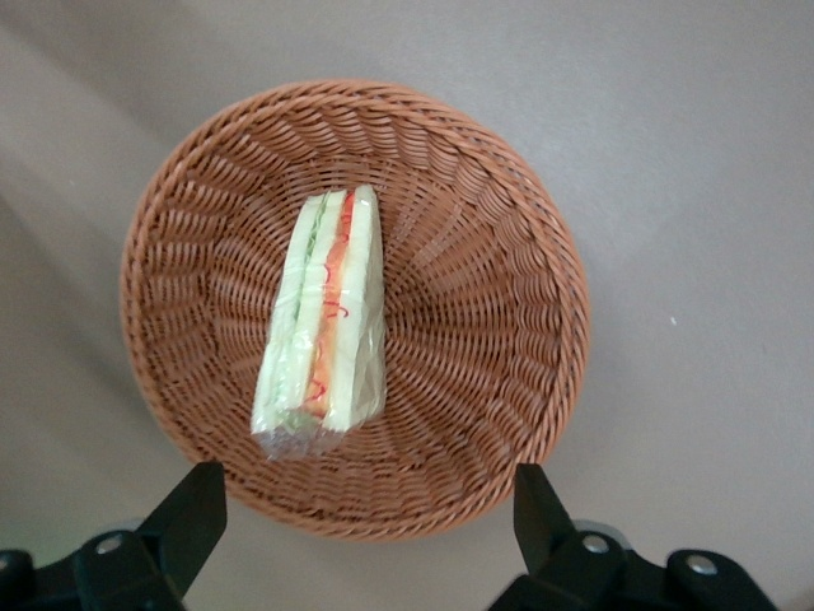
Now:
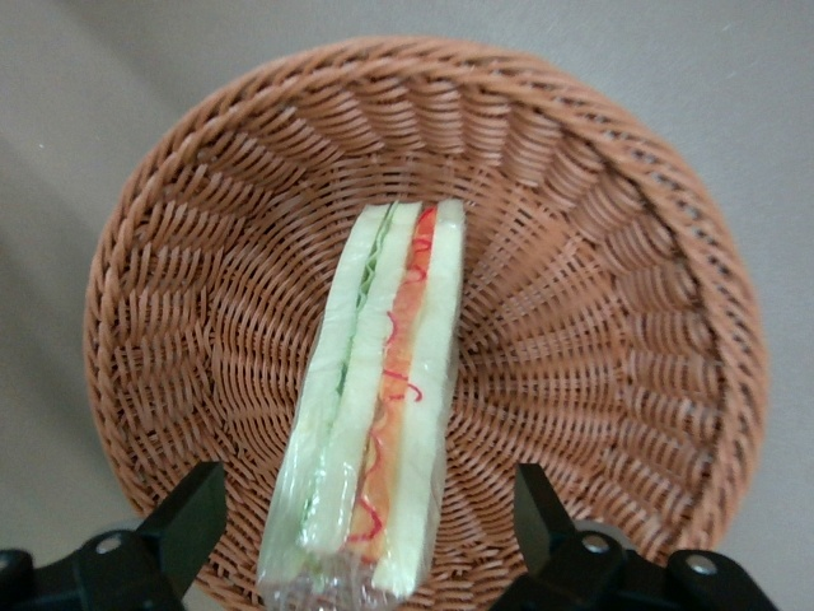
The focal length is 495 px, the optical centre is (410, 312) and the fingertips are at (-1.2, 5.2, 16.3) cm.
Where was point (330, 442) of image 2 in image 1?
[290, 347]
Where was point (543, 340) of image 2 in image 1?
[447, 278]
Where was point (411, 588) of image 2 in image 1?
[347, 426]
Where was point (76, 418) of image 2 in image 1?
[117, 387]
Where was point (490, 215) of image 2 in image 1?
[397, 193]
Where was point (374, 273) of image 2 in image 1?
[315, 240]
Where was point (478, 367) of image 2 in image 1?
[404, 303]
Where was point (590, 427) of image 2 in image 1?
[493, 340]
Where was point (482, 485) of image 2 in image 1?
[422, 394]
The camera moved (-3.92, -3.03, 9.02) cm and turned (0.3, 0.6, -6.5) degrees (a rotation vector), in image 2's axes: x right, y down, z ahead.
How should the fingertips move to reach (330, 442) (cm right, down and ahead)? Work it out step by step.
In image 1: (290, 347)
Lens distortion: small
Without the rotation = (290, 347) rotated by (-0.3, -0.6, 6.5) degrees = (281, 336)
Disparity in y = 336 - 442 = -106 px
Pixels from centre = 336 - 312 = 24 px
Depth = (focal length * move down - pixels from centre * move ahead) / disparity = (495 * (-3.03) - 24 * 9.02) / (-106) = (-1499.85 - 216.48) / (-106) = -1716.33 / (-106) = 16.2 cm
Right of the camera = (x - centre x) * depth / focal length = (330 - 410) * 16.2 / 495 = -2.6 cm
Down from the camera = (y - centre y) * depth / focal length = (442 - 312) * 16.2 / 495 = 4.3 cm
From the fingertips = (right, down, depth) - fingertips = (-2.6, 4.3, 16.2) - (-1.2, 5.2, 16.3) = (-1.4, -0.9, -0.1) cm
Is that point where the fingertips would close? yes
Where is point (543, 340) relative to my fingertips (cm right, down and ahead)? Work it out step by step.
In image 1: (447, 278)
Lens distortion: small
Without the rotation = (447, 278) rotated by (-0.3, -0.6, 6.5) degrees = (445, 285)
Disparity in x = 445 - 543 = -98 px
Pixels from centre = 445 - 410 = 35 px
Depth = (focal length * move right - pixels from centre * move ahead) / disparity = (495 * (-3.92) - 35 * 9.02) / (-98) = (-1940.4 - 315.7) / (-98) = -2256.1 / (-98) = 23.0 cm
Right of the camera = (x - centre x) * depth / focal length = (543 - 410) * 23.0 / 495 = 6.2 cm
Down from the camera = (y - centre y) * depth / focal length = (340 - 312) * 23.0 / 495 = 1.3 cm
From the fingertips = (right, down, depth) - fingertips = (6.2, 1.3, 23.0) - (-1.2, 5.2, 16.3) = (7.4, -3.9, 6.7) cm
Is that point where the fingertips would close? no
